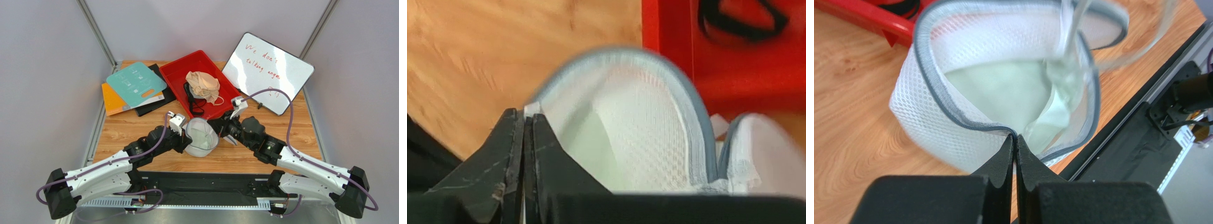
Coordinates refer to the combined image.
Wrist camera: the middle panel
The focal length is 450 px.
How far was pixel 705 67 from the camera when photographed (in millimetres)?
398

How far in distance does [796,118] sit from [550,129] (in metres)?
0.280

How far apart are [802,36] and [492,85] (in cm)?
29.9

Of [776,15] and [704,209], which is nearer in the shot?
[704,209]

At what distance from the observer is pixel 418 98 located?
0.525 metres

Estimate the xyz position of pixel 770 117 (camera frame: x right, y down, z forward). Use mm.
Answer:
(121, 2, 369)

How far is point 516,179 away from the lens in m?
0.093

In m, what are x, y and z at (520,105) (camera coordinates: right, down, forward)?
(-0.090, -0.007, 0.463)

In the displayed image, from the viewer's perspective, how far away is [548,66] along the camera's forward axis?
467 millimetres

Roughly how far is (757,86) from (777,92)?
12mm

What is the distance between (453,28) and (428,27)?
4.6cm

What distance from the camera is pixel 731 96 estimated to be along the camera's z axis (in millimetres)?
305

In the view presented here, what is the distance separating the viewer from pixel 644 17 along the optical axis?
349 mm

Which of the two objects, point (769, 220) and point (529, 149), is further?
point (529, 149)

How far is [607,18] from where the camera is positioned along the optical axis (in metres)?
0.462

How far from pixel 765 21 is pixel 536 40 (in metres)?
0.227

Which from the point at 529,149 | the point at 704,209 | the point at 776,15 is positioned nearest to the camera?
the point at 704,209

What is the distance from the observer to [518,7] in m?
0.516

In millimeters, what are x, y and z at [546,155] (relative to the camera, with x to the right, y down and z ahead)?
(-14, 10, 106)

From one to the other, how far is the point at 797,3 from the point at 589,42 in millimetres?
186

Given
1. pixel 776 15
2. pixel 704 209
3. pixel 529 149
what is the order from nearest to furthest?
pixel 704 209
pixel 529 149
pixel 776 15

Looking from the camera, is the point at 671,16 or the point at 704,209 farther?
the point at 671,16

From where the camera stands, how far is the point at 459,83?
0.509 meters
